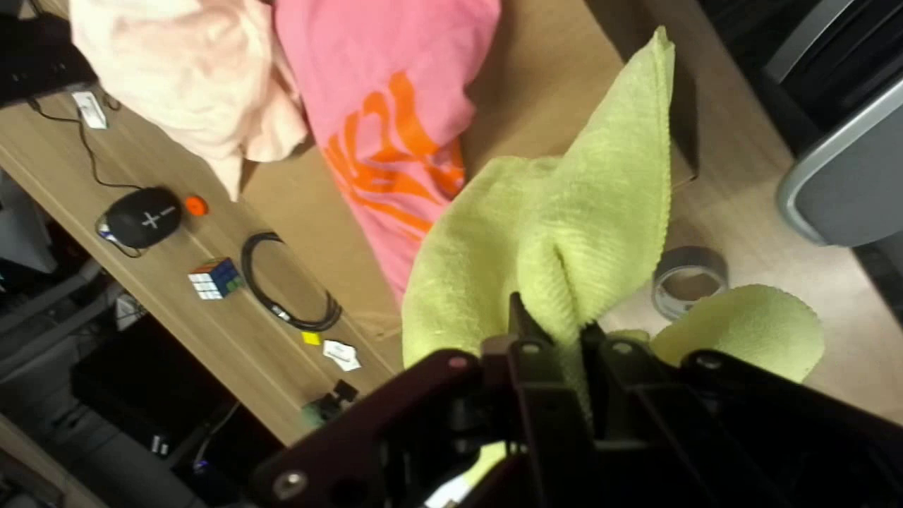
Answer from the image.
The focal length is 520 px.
Find the true width of the black speaker at (142,218). roughly 10 cm
How far do you reckon the puzzle cube at (215,278) is from the black speaker at (142,218)? roughly 16 cm
What's the actual width across the puzzle cube at (215,278)? roughly 9 cm
Which sits closer to the camera, the puzzle cube at (215,278) or the pink cloth at (395,56), in this frame? the pink cloth
